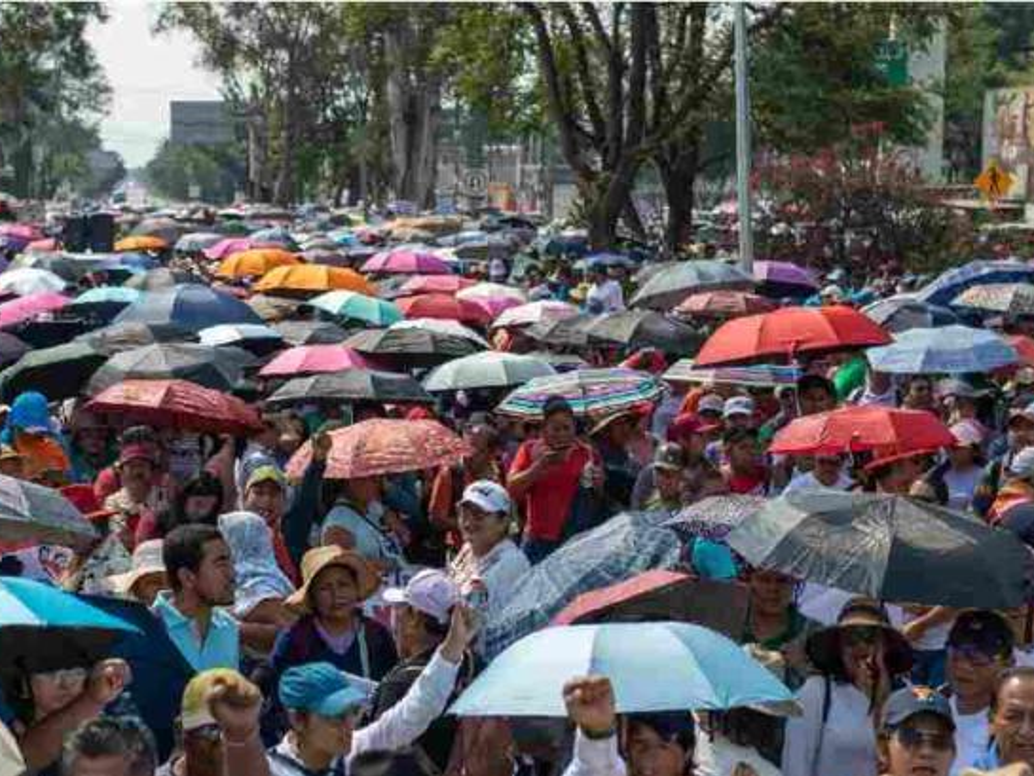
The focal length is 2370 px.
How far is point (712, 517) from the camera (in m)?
9.484
